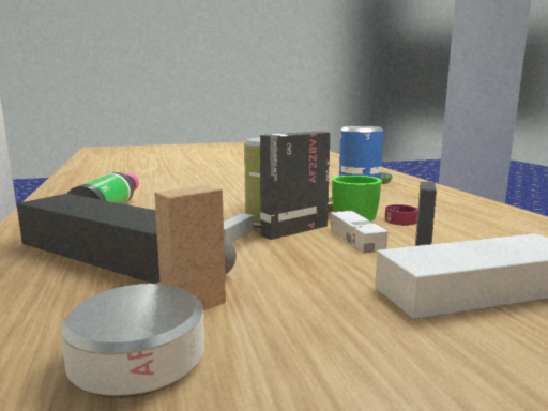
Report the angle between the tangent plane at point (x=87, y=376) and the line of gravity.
about 0 degrees

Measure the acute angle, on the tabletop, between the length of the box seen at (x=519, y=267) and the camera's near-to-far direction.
about 74 degrees

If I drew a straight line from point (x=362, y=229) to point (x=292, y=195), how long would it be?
about 3.7 inches

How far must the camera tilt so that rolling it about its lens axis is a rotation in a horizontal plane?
about 76 degrees

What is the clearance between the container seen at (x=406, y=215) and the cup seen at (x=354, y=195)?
about 0.4 inches

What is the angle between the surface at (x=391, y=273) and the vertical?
about 0 degrees

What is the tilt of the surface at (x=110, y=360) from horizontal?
about 90 degrees

